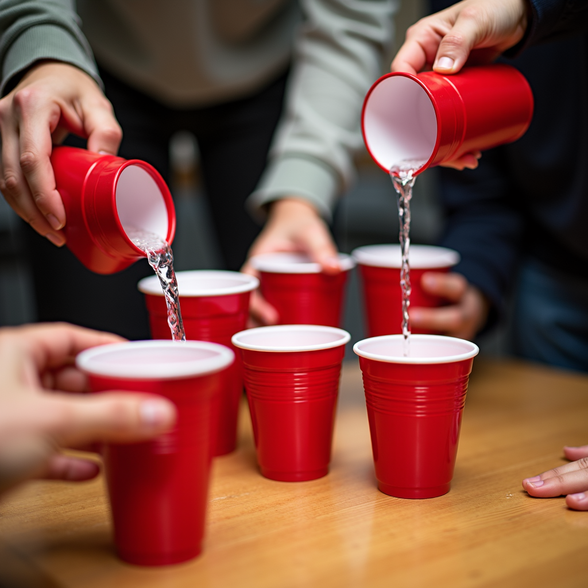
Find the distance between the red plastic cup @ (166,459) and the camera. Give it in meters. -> 0.603
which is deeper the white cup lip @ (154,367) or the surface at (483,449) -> surface at (483,449)
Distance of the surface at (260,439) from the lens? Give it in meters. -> 0.736
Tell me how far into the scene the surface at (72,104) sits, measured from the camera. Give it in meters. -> 0.767
